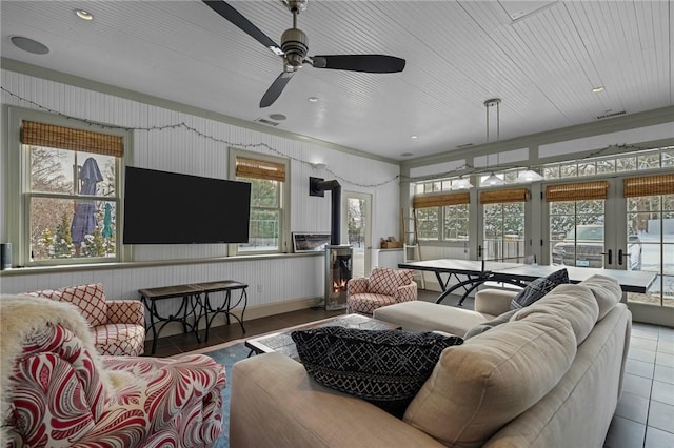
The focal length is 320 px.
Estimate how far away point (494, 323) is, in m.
1.49
